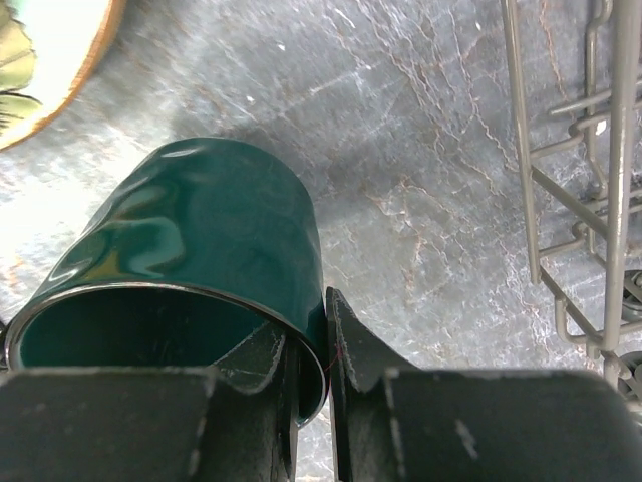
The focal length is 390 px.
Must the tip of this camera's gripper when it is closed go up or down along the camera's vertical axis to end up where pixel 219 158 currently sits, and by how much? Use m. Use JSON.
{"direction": "up", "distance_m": 0.048}

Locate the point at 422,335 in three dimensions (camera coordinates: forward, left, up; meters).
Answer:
(0.261, -0.069, -0.062)

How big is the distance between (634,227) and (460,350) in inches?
4.98

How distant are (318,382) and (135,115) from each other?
14.2cm

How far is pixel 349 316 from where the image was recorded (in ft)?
0.362

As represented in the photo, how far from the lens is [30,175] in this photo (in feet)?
0.623

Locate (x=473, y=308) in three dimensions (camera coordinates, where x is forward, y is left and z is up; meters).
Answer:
(0.250, -0.099, -0.043)

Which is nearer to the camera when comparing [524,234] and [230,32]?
[230,32]

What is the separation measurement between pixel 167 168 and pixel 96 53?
5.2cm

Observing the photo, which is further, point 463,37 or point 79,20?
point 463,37

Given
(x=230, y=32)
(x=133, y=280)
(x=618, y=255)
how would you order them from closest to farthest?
(x=133, y=280), (x=618, y=255), (x=230, y=32)

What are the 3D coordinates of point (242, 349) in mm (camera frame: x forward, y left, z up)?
(88, 17, -24)

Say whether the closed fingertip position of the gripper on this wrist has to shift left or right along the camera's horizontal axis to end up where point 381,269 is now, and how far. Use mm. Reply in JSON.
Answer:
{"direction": "right", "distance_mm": 38}

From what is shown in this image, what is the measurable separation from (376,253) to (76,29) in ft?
0.545

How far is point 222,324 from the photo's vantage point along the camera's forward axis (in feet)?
0.523

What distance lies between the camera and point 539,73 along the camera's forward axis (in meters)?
0.174

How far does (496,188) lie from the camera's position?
8.02 inches

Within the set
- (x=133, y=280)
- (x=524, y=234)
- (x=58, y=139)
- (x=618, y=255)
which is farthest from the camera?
(x=524, y=234)

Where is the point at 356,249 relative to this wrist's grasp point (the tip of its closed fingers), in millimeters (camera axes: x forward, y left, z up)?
(72, -23, 16)

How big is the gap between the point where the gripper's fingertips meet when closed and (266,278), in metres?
0.054

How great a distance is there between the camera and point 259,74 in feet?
0.557

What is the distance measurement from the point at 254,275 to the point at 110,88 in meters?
0.130

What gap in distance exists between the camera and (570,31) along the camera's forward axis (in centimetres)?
16.5

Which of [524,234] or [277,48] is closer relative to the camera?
[277,48]

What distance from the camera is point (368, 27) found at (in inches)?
6.35

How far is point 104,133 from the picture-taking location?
0.591ft

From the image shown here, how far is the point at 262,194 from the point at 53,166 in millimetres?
131
